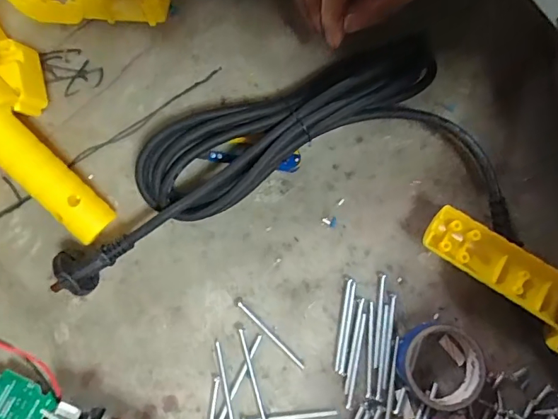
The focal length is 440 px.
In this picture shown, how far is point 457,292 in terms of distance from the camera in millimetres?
310

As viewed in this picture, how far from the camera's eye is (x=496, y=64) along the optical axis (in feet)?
1.153

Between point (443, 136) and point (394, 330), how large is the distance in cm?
14.7

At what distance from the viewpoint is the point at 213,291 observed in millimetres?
314

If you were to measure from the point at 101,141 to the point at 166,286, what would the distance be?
4.84 inches

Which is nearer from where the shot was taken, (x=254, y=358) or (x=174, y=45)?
(x=254, y=358)

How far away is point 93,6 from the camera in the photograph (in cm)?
33.9

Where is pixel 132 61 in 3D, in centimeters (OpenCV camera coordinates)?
(-11.6, -11.7, 35.0)

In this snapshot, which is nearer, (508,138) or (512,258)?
(512,258)

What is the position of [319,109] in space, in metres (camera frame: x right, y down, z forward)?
(0.027, -0.066, 0.294)

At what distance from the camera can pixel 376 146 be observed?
33.4 centimetres

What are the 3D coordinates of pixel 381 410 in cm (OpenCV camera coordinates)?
(6.7, 13.1, 28.9)

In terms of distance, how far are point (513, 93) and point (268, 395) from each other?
0.290 meters

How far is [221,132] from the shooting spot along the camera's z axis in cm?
30.2

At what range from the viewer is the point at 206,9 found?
36.3 cm

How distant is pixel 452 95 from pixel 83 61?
0.290 meters

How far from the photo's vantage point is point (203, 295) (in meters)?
0.314

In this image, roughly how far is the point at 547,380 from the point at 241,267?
21.7cm

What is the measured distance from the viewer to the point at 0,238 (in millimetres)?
325

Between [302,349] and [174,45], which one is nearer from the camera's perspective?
[302,349]

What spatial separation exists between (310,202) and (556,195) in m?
0.177
